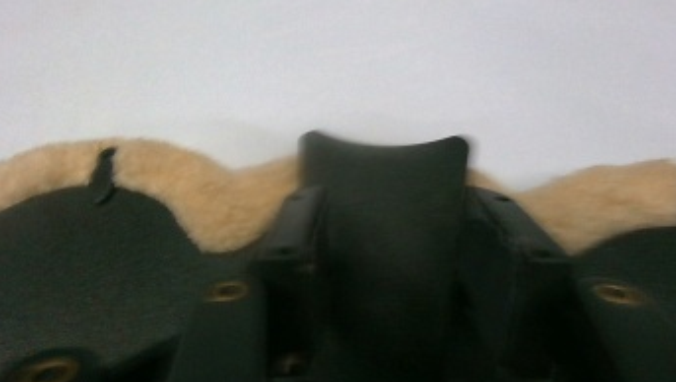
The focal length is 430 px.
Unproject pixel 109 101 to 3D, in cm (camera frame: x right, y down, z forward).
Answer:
(-10.2, -4.0, 19.4)

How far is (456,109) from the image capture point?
17.3cm

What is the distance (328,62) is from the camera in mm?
193

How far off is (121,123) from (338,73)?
9.6 cm

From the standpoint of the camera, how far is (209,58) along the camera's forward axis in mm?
202

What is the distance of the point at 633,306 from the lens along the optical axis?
0.063 m

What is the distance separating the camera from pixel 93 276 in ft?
0.388

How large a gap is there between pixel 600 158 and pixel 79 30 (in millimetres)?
248

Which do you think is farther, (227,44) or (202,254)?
(227,44)

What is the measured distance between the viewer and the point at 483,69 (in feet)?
0.597

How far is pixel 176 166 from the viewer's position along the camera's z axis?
140 mm

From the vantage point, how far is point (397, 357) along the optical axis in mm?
93

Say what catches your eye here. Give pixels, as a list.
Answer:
- black band [383,262]

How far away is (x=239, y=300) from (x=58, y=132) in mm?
163

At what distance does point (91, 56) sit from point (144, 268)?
0.144 metres

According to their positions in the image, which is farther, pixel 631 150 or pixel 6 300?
pixel 631 150

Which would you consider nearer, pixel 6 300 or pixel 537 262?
pixel 537 262

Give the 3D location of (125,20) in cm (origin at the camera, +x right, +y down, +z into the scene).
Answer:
(-10.9, -8.7, 22.3)
